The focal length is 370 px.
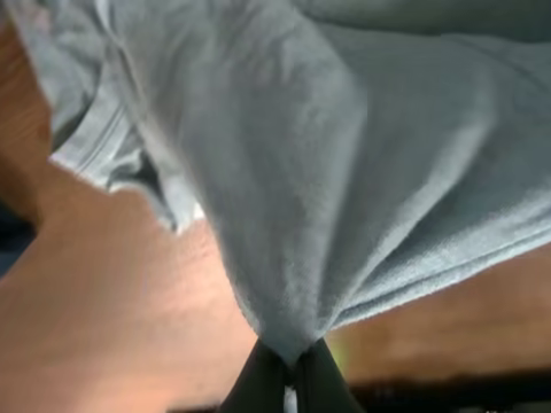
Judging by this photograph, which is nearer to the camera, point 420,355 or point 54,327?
point 420,355

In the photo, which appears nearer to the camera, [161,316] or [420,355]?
[420,355]

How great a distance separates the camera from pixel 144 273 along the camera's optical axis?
26.7 cm

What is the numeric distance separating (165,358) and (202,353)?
0.131 feet

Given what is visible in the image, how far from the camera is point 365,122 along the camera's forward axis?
14.4 centimetres

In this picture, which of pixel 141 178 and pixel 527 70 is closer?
pixel 527 70

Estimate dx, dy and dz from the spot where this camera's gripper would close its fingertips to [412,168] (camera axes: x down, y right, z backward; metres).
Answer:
(-0.049, 0.049, -0.046)

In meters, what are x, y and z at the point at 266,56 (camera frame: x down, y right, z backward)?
(-0.058, -0.003, -0.145)

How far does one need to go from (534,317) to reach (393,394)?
0.131 meters

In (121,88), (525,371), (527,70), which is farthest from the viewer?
(525,371)

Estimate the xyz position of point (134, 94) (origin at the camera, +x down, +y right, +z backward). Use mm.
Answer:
(-52, -65, -176)

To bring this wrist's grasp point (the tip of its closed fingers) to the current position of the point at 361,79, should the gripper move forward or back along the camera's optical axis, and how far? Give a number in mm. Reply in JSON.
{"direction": "forward", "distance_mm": 48}

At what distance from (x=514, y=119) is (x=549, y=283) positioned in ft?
0.390

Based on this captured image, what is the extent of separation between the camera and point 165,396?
1.228 ft

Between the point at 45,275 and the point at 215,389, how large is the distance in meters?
0.176

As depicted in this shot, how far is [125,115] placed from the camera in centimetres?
18.3

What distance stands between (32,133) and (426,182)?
20.8cm

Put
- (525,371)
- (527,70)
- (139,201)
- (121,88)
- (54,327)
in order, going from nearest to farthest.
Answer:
(527,70) → (121,88) → (139,201) → (525,371) → (54,327)

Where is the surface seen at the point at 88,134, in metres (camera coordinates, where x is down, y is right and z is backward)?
(-0.035, -0.091, -0.187)

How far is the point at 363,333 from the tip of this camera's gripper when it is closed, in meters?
0.181

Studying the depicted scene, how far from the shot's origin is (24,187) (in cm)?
23.9

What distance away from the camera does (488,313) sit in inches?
8.83

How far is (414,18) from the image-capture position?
0.453 ft

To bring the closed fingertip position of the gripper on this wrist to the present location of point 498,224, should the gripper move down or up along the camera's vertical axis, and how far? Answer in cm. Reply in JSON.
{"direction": "up", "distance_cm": 2.7}

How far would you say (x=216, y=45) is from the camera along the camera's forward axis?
0.148m

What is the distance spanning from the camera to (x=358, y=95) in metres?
0.144

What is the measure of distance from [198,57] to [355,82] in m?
0.064
